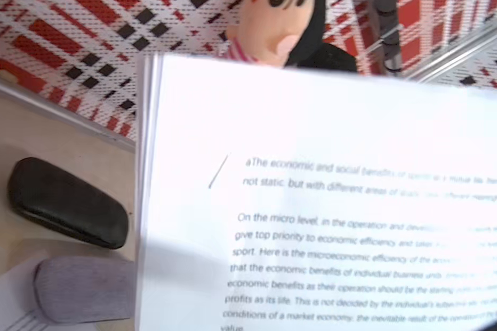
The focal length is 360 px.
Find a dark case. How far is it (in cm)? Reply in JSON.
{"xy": [53, 198], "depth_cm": 38.2}
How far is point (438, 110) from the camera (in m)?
0.13
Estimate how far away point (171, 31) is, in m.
0.51
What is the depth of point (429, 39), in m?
0.70
